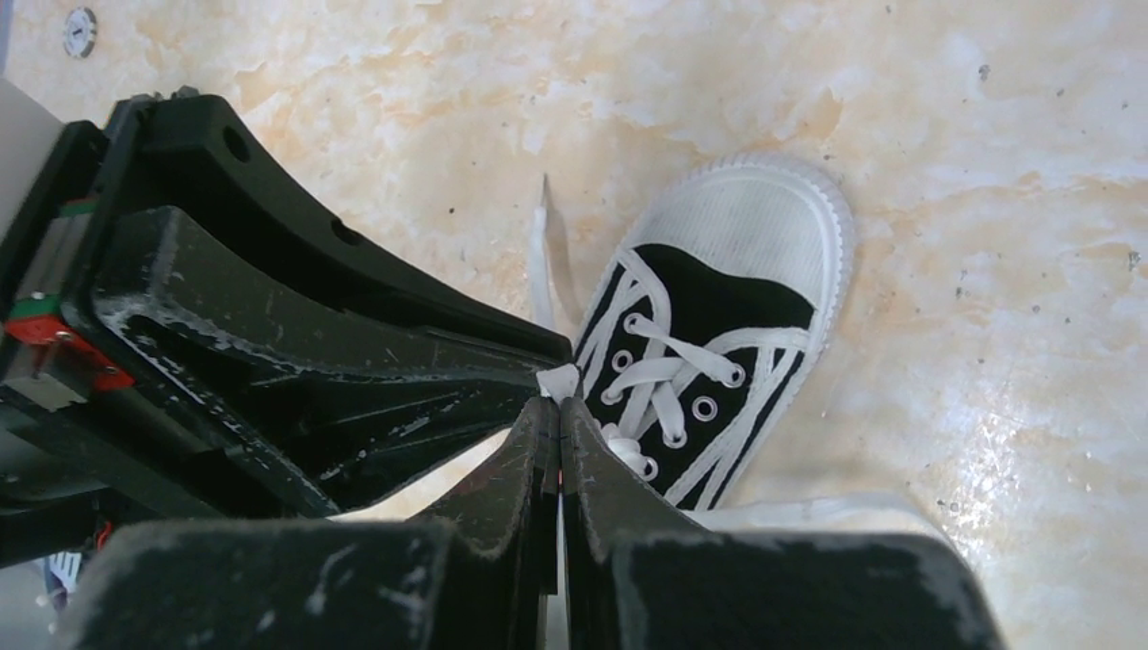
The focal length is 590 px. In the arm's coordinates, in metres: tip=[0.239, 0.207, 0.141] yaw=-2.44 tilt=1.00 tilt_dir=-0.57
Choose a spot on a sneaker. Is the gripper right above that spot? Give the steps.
Sneaker: pixel (719, 294)
Where the gripper would land: (640, 397)
Error right in the image ≈ 0.027 m
Error up in the image ≈ 0.038 m
Image right, in the arm's axes = (cos(yaw), sin(yaw)) = (cos(-2.44), sin(-2.44)) = (-0.764, -0.645)
Image up, in the arm's axes = (-sin(yaw), cos(yaw)) = (0.645, -0.764)
Move = error right * image right + error up * image up = 0.027 * (-0.764, -0.645) + 0.038 * (0.645, -0.764) = (0.004, -0.046) m
New position = tip + move = (0.239, 0.207) + (0.004, -0.046) = (0.243, 0.161) m
Length of the move = sqrt(0.004^2 + (-0.046)^2) = 0.046 m
Lined up (within 0.02 m)? 0.046 >= 0.02, so no
